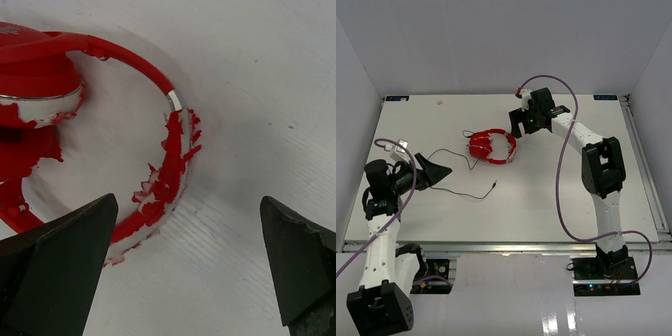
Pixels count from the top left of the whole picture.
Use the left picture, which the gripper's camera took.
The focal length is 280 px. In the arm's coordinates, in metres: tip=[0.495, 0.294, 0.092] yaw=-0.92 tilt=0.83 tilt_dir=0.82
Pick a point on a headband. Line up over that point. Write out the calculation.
Headband: at (167, 164)
Spot straight below the gripper: (206, 187)
Gap right in the image ≈ -0.024 m
Gap up in the image ≈ 0.018 m
Image right, in the arm's axes = (cos(yaw), sin(yaw)) = (cos(-0.92), sin(-0.92)) = (0.606, -0.796)
Image up, in the arm's axes = (-sin(yaw), cos(yaw)) = (0.796, 0.606)
Move = gap right × image right + gap up × image up = -0.024 × (0.606, -0.796) + 0.018 × (0.796, 0.606) = (0.000, 0.030) m
Target = tip + move = (0.495, 0.294) + (0.000, 0.030) = (0.495, 0.324) m
Length of the move = √(0.000² + 0.030²) = 0.030 m
Lined up already (within 0.02 m)? 0.030 ≥ 0.02, so no
